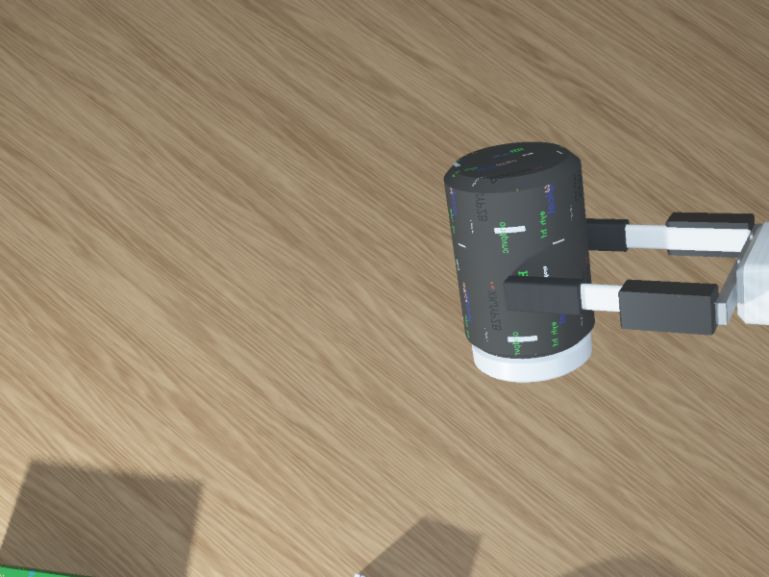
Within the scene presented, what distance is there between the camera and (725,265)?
0.921 meters

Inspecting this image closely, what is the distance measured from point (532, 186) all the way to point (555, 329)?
8.4 centimetres

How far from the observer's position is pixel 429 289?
91.9cm

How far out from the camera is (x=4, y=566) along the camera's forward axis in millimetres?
796

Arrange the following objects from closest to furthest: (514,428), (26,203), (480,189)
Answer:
(480,189), (514,428), (26,203)

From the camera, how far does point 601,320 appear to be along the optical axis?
91.0 centimetres

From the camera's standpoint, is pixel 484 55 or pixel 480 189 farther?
pixel 484 55

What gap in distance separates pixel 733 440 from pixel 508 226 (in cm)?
40.9

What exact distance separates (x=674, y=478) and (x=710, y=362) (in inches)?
4.04

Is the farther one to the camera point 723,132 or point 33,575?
point 723,132

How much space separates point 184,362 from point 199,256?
93mm

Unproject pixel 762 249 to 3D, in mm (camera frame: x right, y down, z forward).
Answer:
(190, -20, 544)

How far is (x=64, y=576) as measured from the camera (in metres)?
0.793

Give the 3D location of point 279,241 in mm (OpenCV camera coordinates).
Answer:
(-91, -40, 932)

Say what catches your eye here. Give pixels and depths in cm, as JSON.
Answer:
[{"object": "jar", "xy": [519, 236], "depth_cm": 57.5}]

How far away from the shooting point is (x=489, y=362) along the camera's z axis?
62.2 cm

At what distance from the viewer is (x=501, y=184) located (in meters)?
0.569

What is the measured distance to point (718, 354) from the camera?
0.901m
